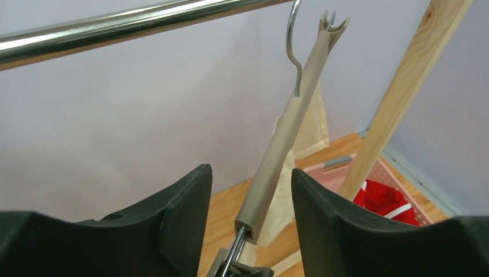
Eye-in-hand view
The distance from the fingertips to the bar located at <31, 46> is 11.0 centimetres.
